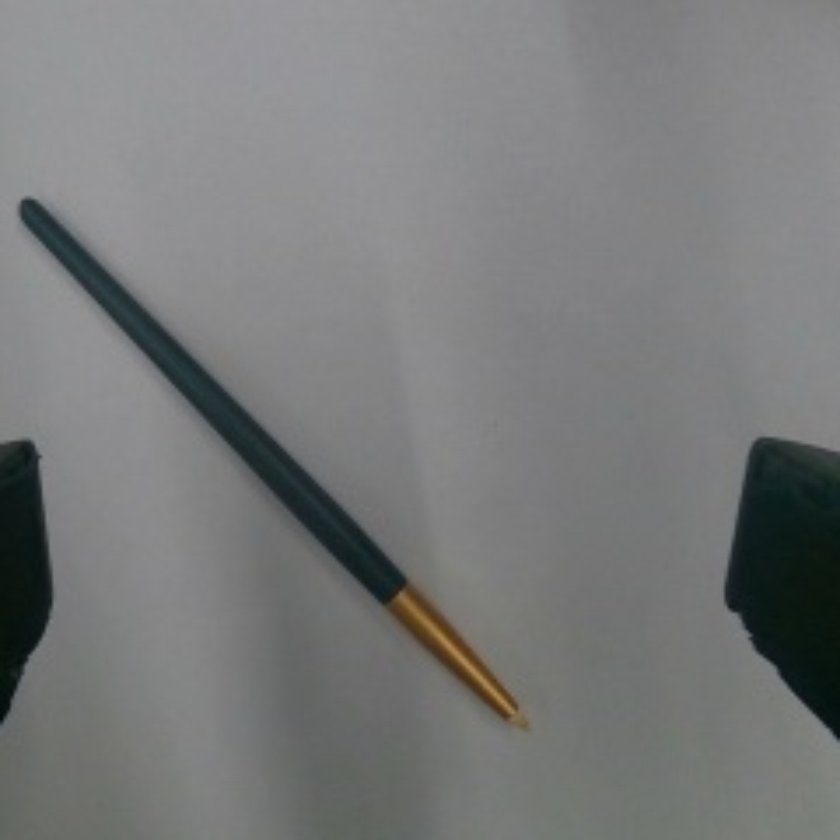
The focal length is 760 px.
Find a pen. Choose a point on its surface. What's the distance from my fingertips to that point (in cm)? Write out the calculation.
Where the fingertips would meet: at (377, 464), depth ≈ 11.2 cm
Pen: at (267, 456), depth ≈ 15.8 cm
Forward = object depth - fingertip depth = 15.8 - 11.2 = 4.6 cm
Right of the fingertips ≈ -1.9 cm
Down from the fingertips ≈ 0.1 cm
Total distance = √(forward² + right² + down²) = √(4.6² + (-1.9)² + 0.1²) = 5.0 cm
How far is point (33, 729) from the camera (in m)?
0.160
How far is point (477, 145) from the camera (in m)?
0.161
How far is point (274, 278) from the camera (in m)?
0.160
